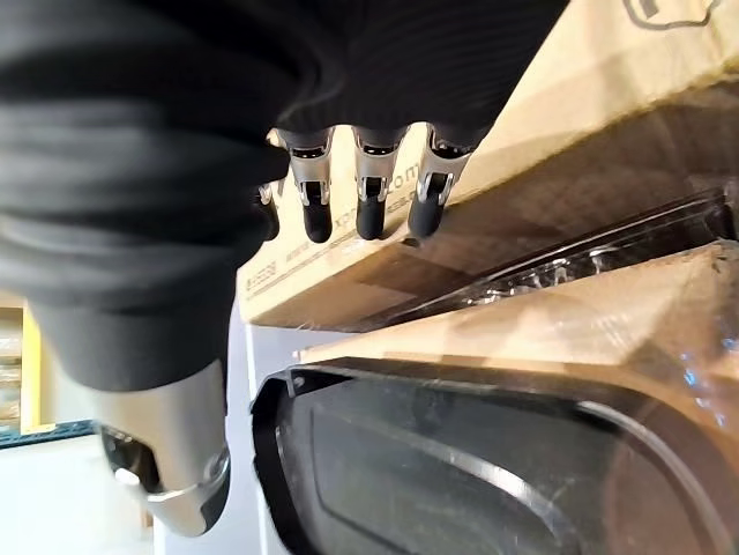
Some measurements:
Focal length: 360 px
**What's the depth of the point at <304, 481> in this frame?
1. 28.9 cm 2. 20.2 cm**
1

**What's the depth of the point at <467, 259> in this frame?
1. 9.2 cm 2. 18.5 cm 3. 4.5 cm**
2

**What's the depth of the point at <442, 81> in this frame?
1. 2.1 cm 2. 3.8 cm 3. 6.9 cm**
3

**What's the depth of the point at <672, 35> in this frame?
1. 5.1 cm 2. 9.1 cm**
2

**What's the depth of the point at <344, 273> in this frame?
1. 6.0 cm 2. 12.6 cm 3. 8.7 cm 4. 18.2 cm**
4

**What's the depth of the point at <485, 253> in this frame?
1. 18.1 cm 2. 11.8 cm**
1

